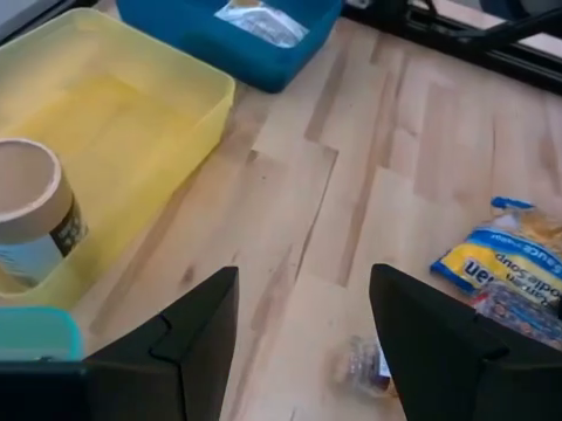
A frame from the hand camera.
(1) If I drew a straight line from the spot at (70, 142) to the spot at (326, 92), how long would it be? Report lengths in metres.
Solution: 0.293 m.
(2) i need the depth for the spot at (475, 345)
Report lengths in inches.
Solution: 2.5 in.
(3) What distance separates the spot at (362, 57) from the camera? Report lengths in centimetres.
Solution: 53.1 cm.
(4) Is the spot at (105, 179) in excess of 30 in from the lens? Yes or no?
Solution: No.
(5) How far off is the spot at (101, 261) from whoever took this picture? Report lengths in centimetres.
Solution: 27.9 cm.
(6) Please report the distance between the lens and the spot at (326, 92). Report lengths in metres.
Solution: 0.473 m.
